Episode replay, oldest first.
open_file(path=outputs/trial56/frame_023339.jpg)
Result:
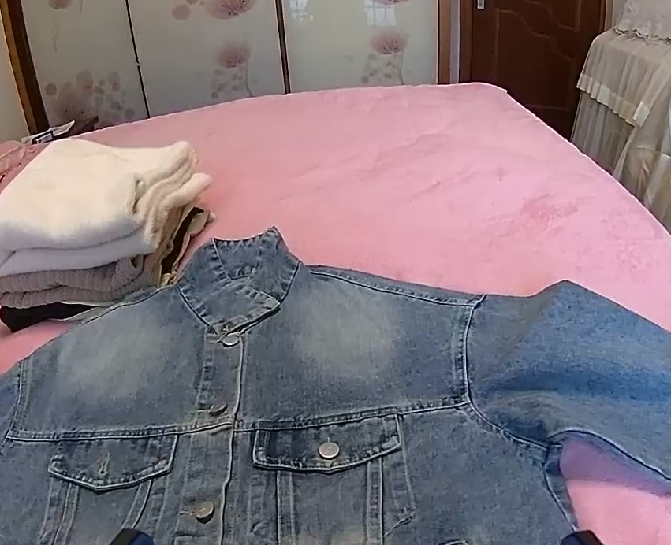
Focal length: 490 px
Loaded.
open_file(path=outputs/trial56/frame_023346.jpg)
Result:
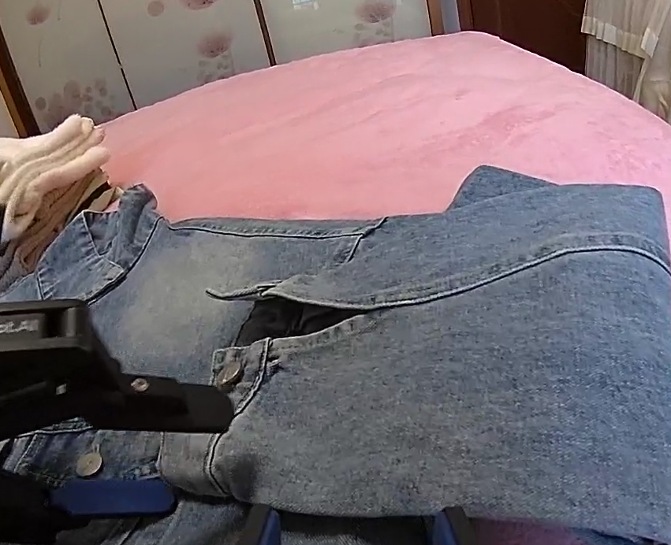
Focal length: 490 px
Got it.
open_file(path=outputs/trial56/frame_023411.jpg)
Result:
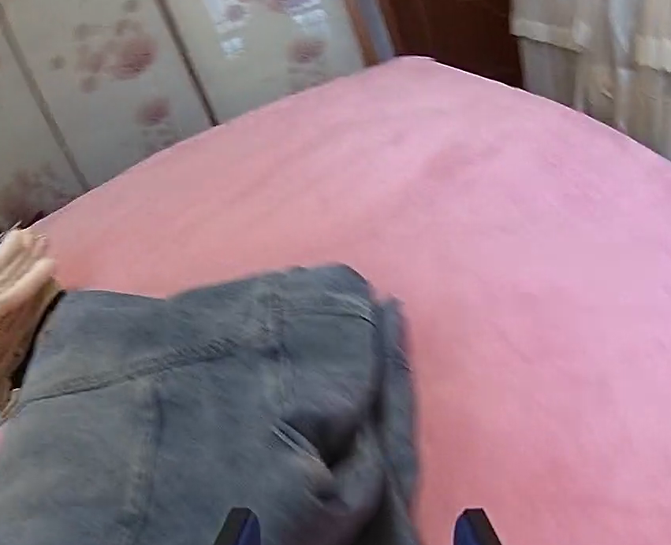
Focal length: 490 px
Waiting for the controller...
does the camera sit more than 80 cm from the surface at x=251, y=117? Yep
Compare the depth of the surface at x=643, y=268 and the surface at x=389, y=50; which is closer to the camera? The surface at x=643, y=268
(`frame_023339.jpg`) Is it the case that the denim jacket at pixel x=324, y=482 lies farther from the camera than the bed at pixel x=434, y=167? Nope
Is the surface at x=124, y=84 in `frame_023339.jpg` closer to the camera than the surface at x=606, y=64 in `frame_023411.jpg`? Nope
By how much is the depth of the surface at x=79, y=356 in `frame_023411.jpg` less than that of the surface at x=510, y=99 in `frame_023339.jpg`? 103.6 cm
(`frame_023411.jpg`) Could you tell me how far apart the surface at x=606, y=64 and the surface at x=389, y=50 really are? Approx. 148.8 cm
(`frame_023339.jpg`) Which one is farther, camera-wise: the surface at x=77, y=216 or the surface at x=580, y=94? The surface at x=580, y=94
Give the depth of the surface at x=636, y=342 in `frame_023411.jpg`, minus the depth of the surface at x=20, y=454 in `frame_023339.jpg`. -14.2 cm
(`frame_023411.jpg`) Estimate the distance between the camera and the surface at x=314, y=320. Approx. 27.3 cm
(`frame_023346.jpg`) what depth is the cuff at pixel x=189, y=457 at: Approx. 19.4 cm
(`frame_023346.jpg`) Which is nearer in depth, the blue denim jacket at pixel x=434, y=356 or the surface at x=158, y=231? The blue denim jacket at pixel x=434, y=356
